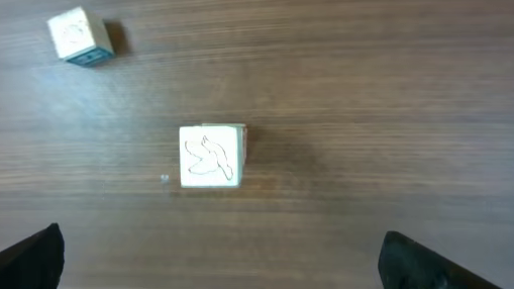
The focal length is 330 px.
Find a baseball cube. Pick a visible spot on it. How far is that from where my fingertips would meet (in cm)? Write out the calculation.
Where the fingertips would meet: pixel (221, 247), depth ~ 9.5 cm
Baseball cube: pixel (78, 27), depth ~ 24.1 cm
Ahead = object depth - fingertip depth = 24.1 - 9.5 = 14.6 cm
Right of the fingertips ~ -10.6 cm
Down from the fingertips ~ -10.8 cm
Distance = sqrt(ahead**2 + right**2 + down**2) = sqrt(14.6**2 + (-10.6)**2 + (-10.8)**2) = 21.0 cm
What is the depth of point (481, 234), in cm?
23.4
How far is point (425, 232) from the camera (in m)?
0.239
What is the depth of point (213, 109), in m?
0.259
